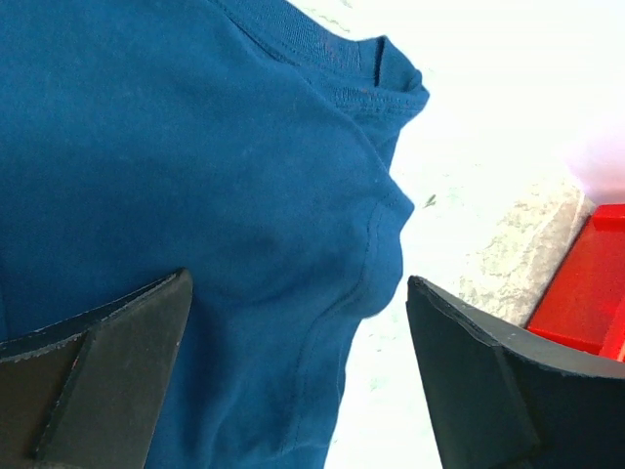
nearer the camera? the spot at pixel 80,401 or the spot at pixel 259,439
The spot at pixel 80,401.
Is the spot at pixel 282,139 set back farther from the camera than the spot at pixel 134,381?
Yes.
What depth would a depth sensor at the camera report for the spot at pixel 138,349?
11 cm.
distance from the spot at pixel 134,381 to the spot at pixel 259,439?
8 cm.
